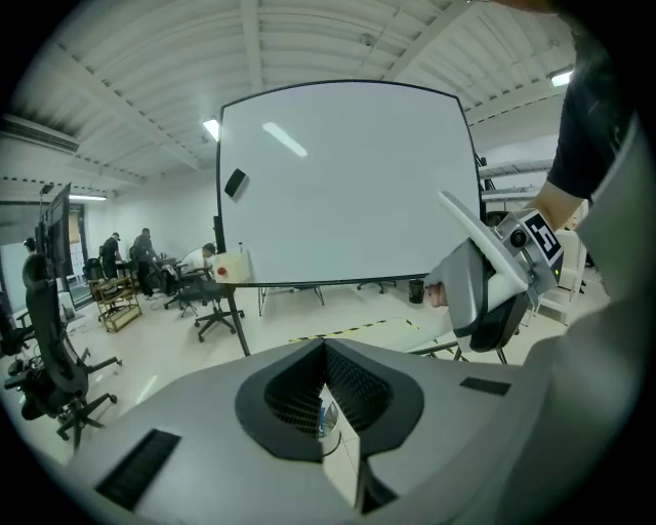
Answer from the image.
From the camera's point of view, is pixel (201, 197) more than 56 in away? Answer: Yep
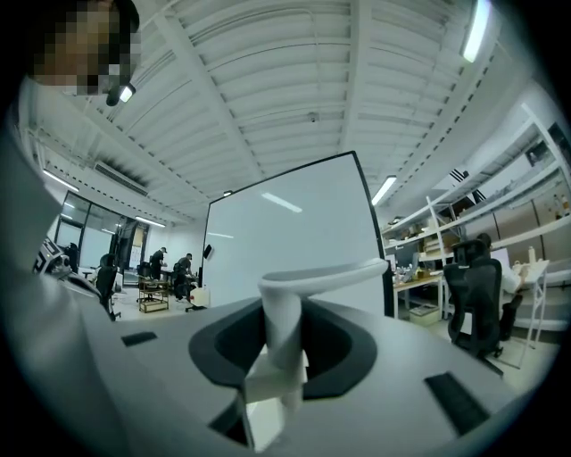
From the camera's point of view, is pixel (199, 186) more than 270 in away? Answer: Nope
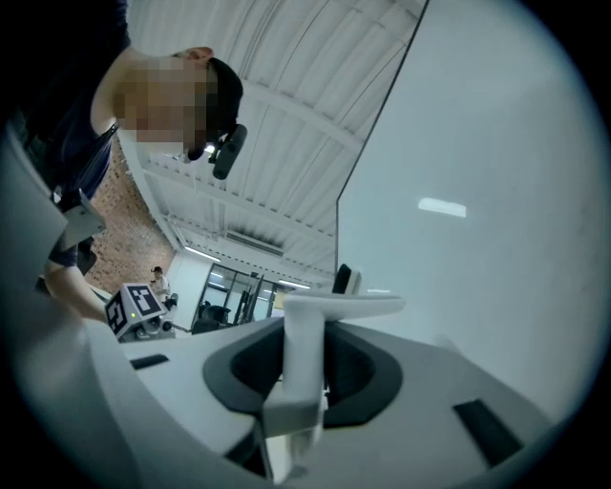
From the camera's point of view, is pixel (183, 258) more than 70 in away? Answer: Yep
